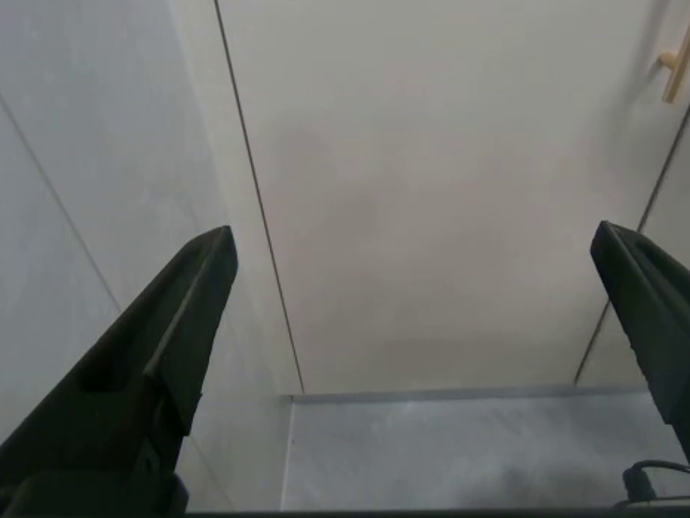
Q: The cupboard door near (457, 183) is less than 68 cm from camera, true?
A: Yes.
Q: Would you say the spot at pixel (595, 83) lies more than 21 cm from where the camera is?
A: Yes.
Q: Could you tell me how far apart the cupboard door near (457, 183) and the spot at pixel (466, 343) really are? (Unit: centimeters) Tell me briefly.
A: Roughly 25.0 cm.
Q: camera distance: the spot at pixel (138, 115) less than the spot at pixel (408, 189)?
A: Yes.
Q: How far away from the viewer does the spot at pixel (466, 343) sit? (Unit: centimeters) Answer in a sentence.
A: The spot at pixel (466, 343) sits about 61.4 cm away.
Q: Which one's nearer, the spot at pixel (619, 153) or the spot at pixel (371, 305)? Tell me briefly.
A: The spot at pixel (619, 153), I think.
